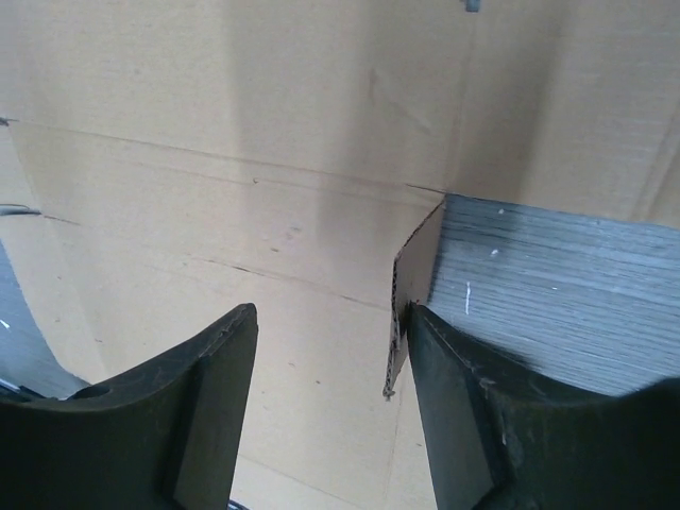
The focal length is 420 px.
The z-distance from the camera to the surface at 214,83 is 18 centimeters.
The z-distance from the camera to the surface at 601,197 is 14 centimeters.
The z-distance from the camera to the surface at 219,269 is 23 centimeters.
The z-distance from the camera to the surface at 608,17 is 12 centimeters.
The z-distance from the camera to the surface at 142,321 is 29 centimeters.
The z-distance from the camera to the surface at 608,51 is 12 centimeters.
